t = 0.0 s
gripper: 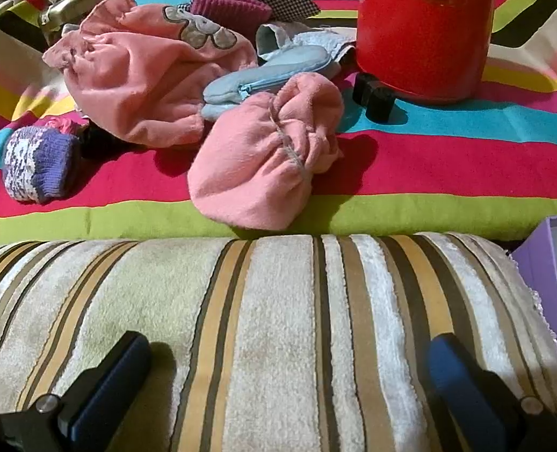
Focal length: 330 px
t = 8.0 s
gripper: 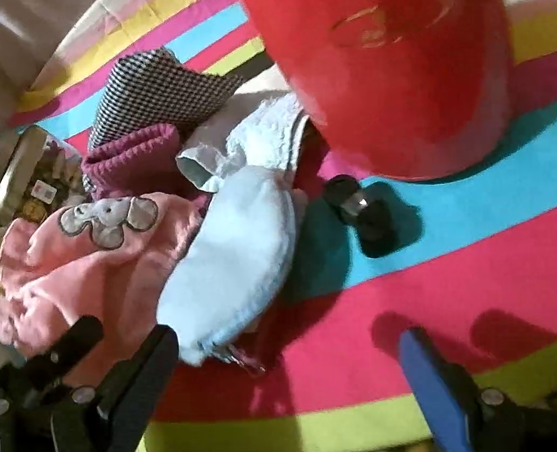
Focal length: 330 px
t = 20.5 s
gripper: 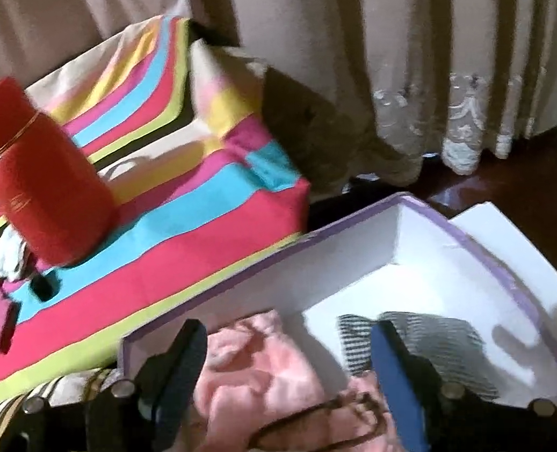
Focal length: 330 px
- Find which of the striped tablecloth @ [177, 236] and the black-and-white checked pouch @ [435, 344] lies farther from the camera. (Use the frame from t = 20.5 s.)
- The striped tablecloth
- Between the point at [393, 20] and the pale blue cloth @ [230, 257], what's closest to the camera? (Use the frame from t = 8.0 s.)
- The point at [393, 20]
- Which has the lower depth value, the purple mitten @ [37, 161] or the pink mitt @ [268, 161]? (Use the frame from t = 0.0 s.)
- The pink mitt
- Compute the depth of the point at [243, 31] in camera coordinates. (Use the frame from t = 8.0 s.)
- Approximately 38.4cm
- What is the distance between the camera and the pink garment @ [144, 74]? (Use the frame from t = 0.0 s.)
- Approximately 21.5cm
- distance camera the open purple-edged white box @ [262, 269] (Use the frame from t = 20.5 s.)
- Approximately 28.6cm
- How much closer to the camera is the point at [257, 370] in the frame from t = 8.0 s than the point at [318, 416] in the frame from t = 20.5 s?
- 5.0cm
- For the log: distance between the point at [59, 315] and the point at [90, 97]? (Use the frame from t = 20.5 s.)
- Approximately 52.2cm
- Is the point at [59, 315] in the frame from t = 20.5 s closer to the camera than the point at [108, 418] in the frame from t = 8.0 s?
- No
